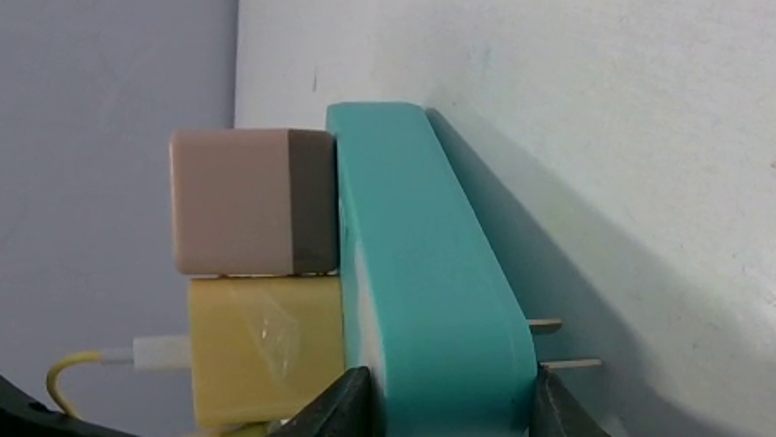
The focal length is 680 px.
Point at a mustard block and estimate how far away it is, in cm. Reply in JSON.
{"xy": [263, 332], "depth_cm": 18.3}
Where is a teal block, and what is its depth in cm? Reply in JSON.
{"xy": [432, 315], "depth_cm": 13.0}
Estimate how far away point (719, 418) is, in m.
0.12
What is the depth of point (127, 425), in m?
0.64
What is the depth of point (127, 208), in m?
0.55
